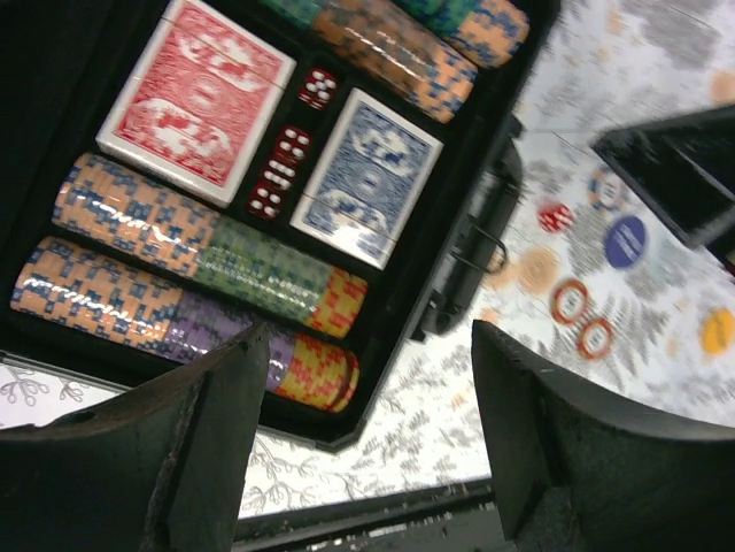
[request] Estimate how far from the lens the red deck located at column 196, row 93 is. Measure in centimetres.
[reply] It's roughly 22.7 cm from the lens.
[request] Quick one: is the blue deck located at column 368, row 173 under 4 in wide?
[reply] Yes.
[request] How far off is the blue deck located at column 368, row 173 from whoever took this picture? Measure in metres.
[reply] 0.275 m, roughly.
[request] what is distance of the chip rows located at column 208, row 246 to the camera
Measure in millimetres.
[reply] The camera is 229 mm from the chip rows located at column 208, row 246.
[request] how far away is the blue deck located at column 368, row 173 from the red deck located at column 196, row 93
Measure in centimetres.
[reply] Best guess: 10.3 cm.
